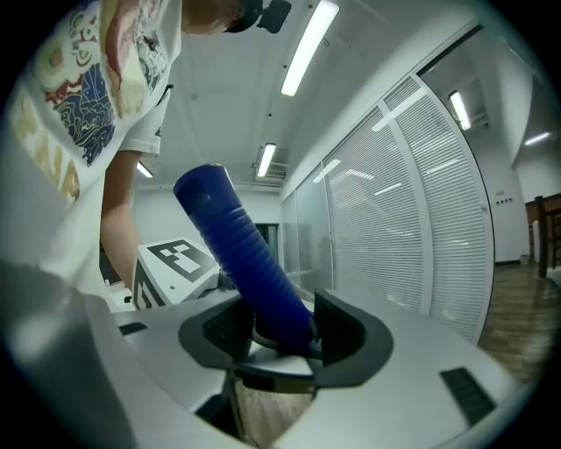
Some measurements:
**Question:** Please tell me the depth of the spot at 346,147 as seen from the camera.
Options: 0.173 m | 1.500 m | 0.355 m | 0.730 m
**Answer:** 1.500 m

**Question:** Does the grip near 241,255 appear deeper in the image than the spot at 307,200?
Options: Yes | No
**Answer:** No

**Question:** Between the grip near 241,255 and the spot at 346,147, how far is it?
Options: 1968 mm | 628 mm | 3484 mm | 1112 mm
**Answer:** 1968 mm

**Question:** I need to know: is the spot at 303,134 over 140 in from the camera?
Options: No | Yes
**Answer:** No

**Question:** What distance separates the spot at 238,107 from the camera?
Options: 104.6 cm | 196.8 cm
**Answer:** 196.8 cm

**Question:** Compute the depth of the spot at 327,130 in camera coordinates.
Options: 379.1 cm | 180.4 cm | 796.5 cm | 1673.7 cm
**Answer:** 180.4 cm

